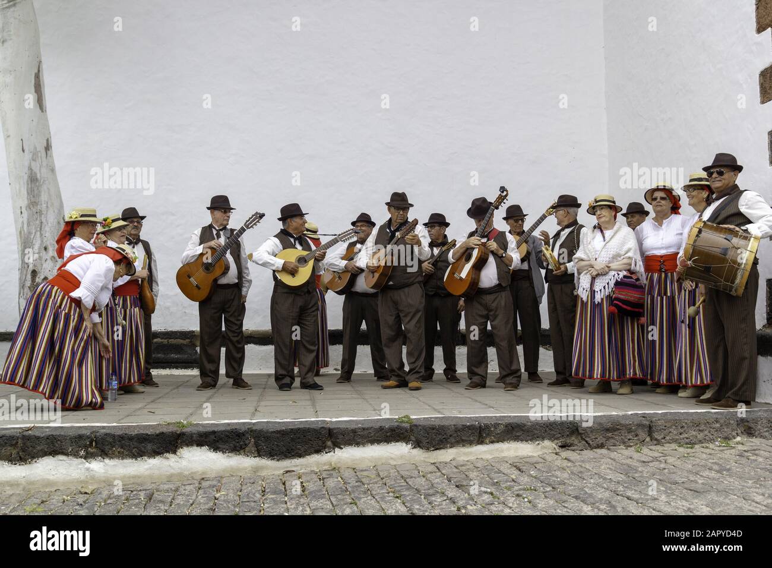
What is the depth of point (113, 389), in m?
6.566
